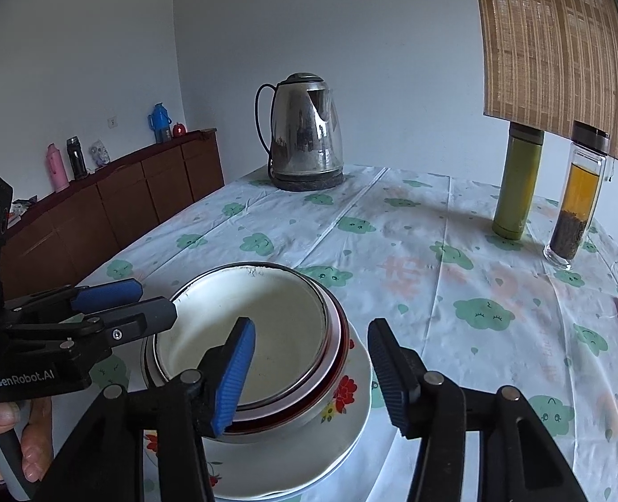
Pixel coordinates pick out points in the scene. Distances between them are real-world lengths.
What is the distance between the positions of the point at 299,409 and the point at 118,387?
0.081 meters

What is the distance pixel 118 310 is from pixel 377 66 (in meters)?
1.798

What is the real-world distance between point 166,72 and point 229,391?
2891mm

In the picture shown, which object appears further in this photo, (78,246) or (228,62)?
(228,62)

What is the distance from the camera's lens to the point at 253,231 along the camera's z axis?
0.429 metres

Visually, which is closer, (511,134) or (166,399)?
(166,399)

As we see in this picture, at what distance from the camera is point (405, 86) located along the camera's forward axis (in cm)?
137.1

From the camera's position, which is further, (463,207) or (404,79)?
(404,79)

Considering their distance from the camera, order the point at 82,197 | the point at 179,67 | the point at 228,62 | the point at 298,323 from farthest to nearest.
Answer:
the point at 179,67, the point at 228,62, the point at 82,197, the point at 298,323

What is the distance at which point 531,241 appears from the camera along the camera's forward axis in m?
0.348

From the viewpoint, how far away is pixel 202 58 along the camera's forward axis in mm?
1859

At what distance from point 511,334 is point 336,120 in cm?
51.2

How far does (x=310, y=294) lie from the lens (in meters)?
0.168

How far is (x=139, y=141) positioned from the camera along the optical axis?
1.976 m

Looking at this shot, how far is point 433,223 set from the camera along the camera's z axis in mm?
409

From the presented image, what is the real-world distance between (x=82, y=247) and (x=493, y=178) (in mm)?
2707

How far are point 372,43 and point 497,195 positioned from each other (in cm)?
139.0

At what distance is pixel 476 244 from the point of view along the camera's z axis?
13.80 inches

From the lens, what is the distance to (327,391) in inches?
4.85

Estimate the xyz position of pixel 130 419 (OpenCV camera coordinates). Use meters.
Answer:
(-0.055, 0.051, 0.059)

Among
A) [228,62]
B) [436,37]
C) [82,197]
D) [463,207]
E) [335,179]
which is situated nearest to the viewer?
[463,207]

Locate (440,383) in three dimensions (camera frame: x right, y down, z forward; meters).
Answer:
(0.041, 0.041, 0.071)

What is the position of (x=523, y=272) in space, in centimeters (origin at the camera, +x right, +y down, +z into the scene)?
(29.0, 2.9, 28.7)
